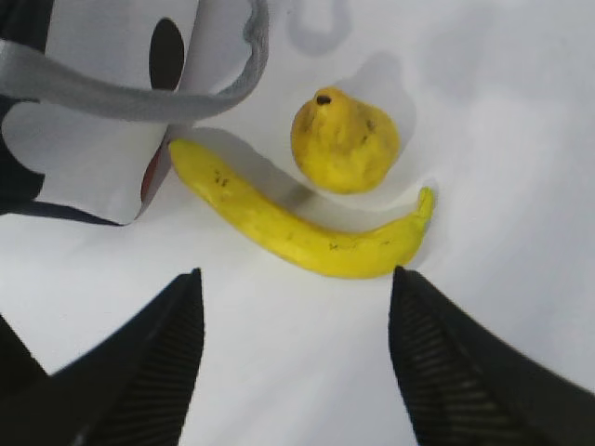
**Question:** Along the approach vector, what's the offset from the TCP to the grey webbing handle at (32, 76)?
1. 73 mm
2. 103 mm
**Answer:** 1.

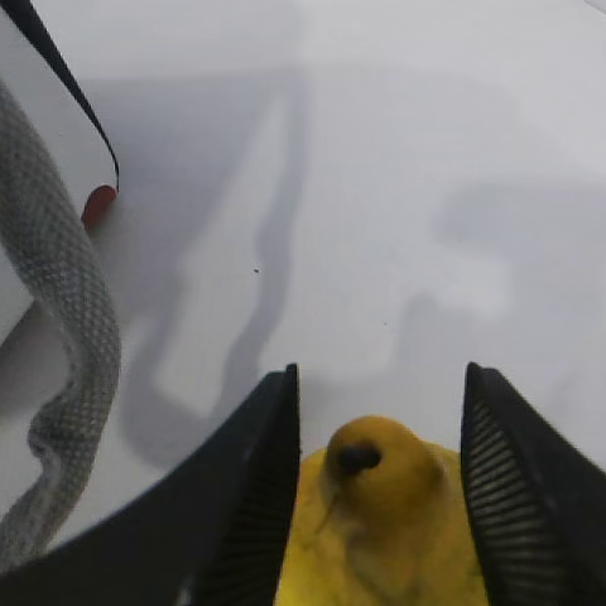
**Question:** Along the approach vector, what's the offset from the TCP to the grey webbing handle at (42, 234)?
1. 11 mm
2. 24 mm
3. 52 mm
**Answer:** 2.

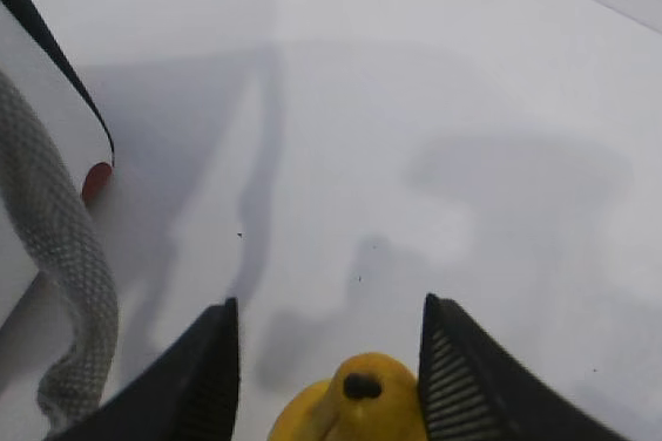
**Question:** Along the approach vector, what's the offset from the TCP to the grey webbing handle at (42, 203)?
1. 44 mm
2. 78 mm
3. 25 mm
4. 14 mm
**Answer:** 3.

